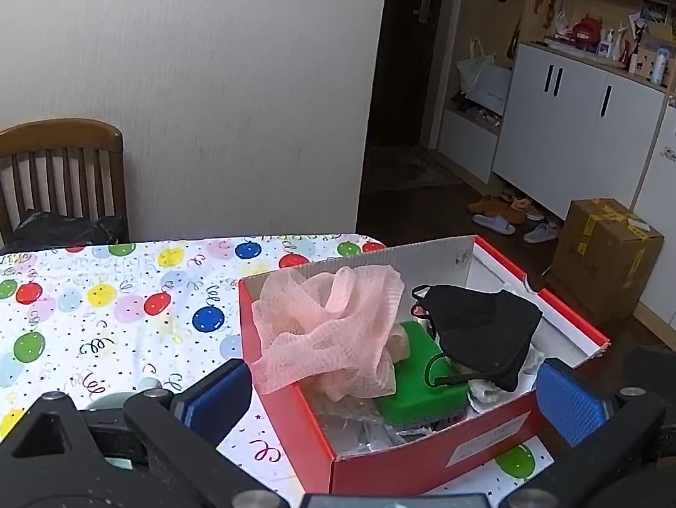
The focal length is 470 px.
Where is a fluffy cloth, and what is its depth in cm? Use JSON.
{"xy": [331, 330], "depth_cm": 30.8}
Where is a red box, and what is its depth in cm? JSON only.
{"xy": [418, 466], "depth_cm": 31.0}
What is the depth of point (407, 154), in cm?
315.6
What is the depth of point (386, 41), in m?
2.808
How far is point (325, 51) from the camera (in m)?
1.217
